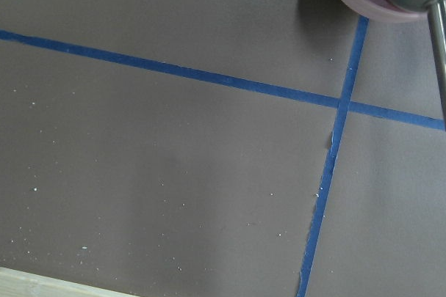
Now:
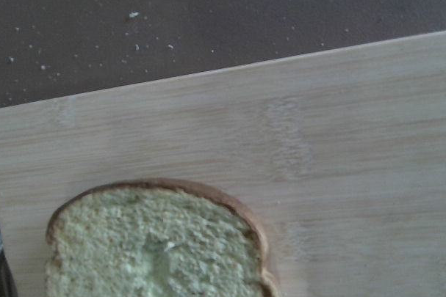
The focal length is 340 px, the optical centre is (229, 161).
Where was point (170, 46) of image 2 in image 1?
[97, 269]
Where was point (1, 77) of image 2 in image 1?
[3, 247]
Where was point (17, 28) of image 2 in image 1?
[20, 227]
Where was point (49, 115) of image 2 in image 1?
[25, 287]
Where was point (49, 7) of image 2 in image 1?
[42, 225]
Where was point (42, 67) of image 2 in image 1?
[28, 251]
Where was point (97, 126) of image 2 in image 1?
out of view
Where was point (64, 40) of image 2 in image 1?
[44, 244]
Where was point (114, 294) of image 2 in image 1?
out of view
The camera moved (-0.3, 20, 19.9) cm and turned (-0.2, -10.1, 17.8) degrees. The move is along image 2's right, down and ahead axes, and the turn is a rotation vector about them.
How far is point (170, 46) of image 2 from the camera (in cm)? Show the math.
In image 1: (97, 269)
Lens distortion: small
With the camera's turn undone = (97, 269) rotated by (0.2, 10.1, -17.8) degrees = (198, 288)
Shift in y = 288 - 46 = 242 px
Pixels from centre = 288 - 161 = 127 px
Depth = (focal length * move down - pixels from centre * move ahead) / shift = (340 * 20 - 127 * 19.9) / 242 = (6800 - 2527.3) / 242 = 4272.7 / 242 = 17.7 cm
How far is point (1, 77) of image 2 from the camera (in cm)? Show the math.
In image 1: (3, 247)
Lens distortion: small
With the camera's turn undone = (3, 247) rotated by (0.2, 10.1, -17.8) degrees = (113, 289)
Shift in y = 289 - 77 = 212 px
Pixels from centre = 289 - 161 = 128 px
Depth = (focal length * move down - pixels from centre * move ahead) / shift = (340 * 20 - 128 * 19.9) / 212 = (6800 - 2547.2) / 212 = 4252.8 / 212 = 20.1 cm
